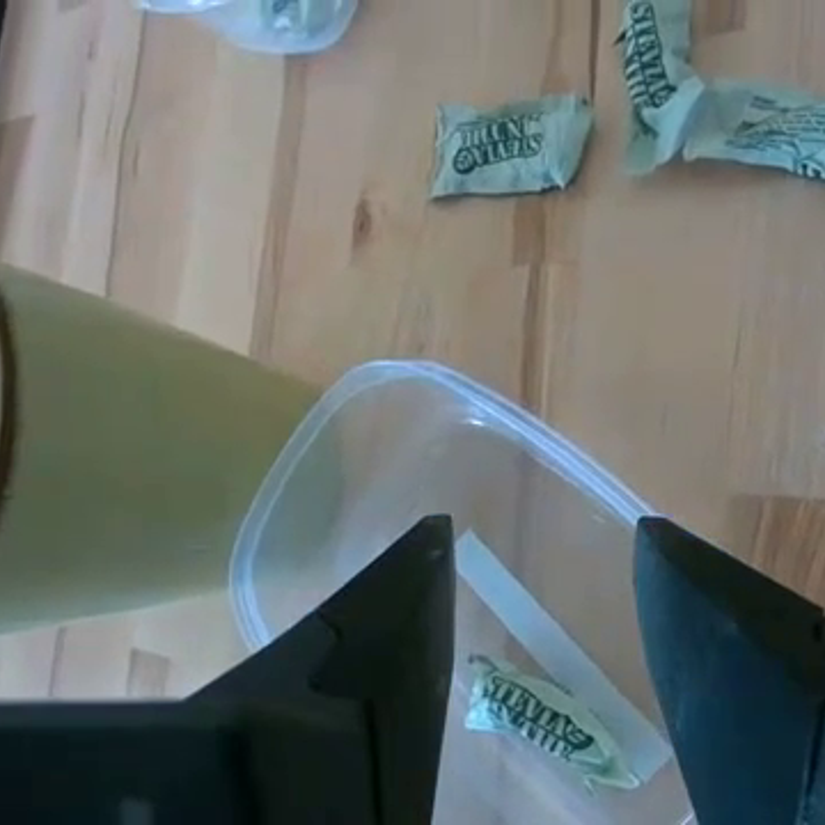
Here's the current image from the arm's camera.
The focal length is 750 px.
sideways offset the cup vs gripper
4.0 in to the left
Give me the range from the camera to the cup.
6.0 in
